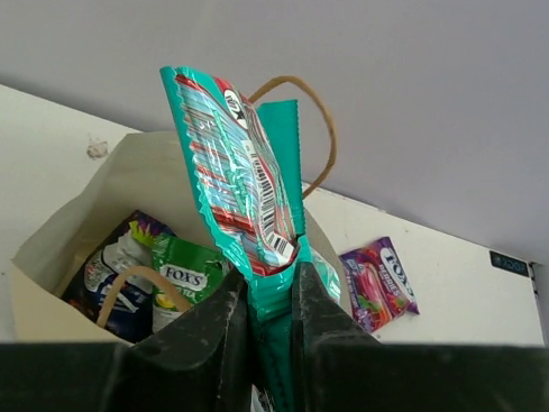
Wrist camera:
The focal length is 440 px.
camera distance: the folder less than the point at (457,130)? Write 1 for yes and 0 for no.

Not in this picture.

What distance is the teal packet near (237,180) from the camera at (millimetres)? A rough figure will do. Don't use digits.

One hundred twenty-two millimetres.

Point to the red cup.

Red cup not visible.

the depth at the point at (137,103) (millimetres)? A rough figure will do. Don't use digits.

Five hundred ninety-five millimetres.

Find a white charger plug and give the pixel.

No white charger plug in view.

How far does the camera sit from the dark blue chip bag (millimetres)? A rough figure will do. Don't use digits.

Three hundred eighty-two millimetres.

Between the point at (89,275) and the point at (472,206), which is nearer the lens?

The point at (89,275).

Find a pink-magenta packet and give the pixel.

(382,280)

Range to the green packet near (193,278) (millimetres)? A rough figure will do. Don't use digits.

Three hundred seventy-seven millimetres.

